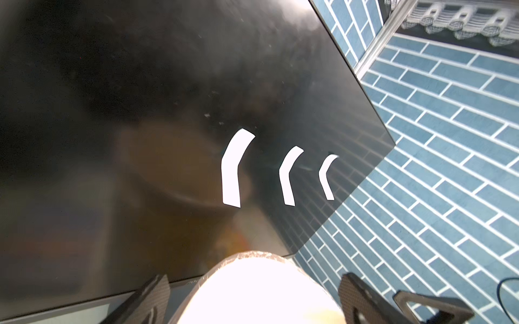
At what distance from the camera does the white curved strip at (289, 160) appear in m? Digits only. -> 0.233
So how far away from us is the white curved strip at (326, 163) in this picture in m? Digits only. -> 0.284
